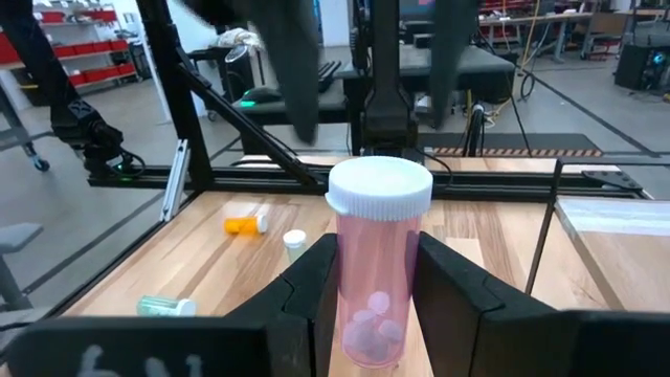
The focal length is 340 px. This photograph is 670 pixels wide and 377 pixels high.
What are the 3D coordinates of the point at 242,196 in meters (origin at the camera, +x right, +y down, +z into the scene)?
(-0.183, 0.012, 0.637)

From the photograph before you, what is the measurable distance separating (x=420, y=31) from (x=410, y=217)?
142.6 cm

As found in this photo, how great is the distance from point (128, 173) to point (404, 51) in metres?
0.92

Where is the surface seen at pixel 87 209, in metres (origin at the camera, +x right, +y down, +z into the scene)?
(-1.820, 0.146, 2.416)

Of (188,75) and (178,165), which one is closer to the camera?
(188,75)

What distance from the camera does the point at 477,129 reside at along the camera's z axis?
4.149ft

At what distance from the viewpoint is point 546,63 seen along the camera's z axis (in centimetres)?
535.5

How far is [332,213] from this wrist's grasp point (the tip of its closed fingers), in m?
0.45

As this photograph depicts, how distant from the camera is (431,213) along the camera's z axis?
21.08 inches

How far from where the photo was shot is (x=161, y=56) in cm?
53.8

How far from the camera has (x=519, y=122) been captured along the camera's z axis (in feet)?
10.18

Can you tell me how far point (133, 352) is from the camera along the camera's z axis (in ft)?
0.12

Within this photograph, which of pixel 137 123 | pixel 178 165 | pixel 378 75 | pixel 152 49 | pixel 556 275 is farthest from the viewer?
pixel 137 123

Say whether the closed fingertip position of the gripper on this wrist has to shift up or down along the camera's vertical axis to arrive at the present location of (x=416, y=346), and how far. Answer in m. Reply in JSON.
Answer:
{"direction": "down", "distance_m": 0.134}

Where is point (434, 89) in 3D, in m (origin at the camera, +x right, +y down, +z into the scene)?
(0.034, -0.036, 0.121)

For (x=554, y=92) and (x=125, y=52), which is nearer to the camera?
(x=554, y=92)

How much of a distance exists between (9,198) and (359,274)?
3681 mm

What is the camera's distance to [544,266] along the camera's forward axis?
0.41m

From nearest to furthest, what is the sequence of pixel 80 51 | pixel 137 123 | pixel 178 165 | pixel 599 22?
pixel 178 165
pixel 137 123
pixel 80 51
pixel 599 22

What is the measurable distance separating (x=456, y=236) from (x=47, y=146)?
482.0cm

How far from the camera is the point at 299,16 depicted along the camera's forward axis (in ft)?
0.42

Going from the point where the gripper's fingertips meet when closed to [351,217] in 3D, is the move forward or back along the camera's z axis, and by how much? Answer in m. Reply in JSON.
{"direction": "back", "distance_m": 0.026}

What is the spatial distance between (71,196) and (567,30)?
677.3 centimetres

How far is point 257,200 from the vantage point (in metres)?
0.62

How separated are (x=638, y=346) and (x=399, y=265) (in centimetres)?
5.5

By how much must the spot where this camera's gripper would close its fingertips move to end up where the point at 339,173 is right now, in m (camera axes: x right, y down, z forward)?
(-0.010, -0.023, -0.021)

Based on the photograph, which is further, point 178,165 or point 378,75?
point 178,165
